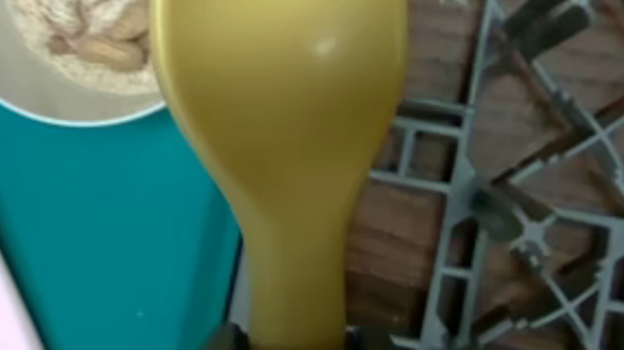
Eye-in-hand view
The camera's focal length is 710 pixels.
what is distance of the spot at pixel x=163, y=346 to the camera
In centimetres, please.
26.6
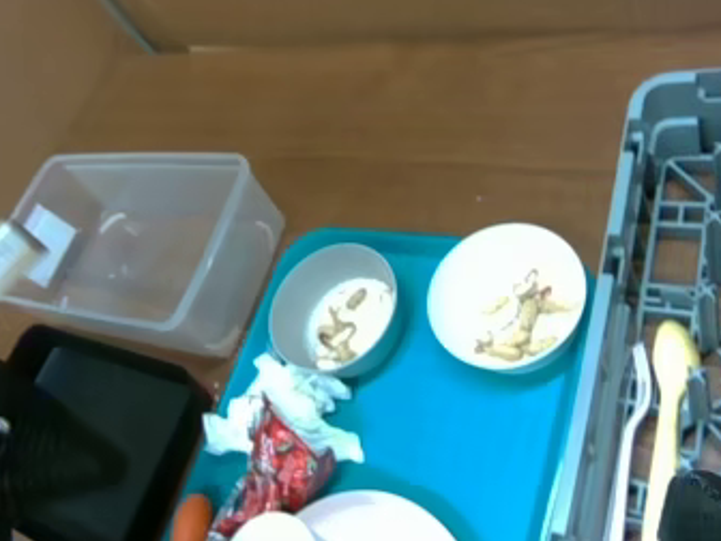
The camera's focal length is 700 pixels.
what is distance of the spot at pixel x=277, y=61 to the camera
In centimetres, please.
87.4
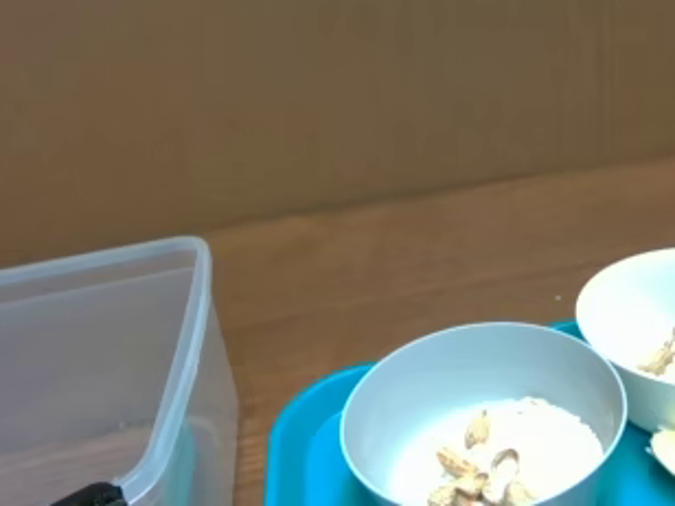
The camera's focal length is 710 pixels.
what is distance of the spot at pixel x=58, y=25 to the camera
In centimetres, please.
57.7
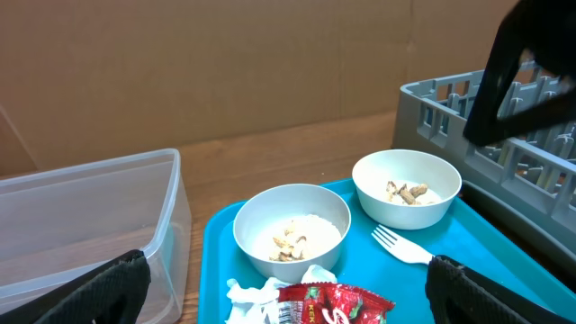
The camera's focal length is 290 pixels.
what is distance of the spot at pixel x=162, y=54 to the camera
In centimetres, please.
52.7
